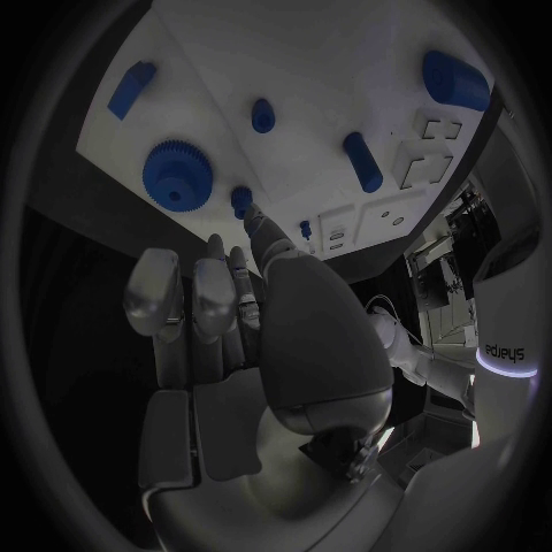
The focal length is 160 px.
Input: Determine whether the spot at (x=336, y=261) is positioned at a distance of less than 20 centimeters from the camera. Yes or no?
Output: No
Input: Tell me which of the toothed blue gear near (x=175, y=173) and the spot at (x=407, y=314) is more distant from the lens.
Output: spot at (x=407, y=314)
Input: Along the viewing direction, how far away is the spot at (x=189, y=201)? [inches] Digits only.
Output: 4.7
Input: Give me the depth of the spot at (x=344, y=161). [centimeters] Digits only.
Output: 11.2
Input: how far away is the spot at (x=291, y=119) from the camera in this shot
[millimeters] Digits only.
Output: 81
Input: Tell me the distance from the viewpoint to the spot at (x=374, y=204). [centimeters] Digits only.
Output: 17.9
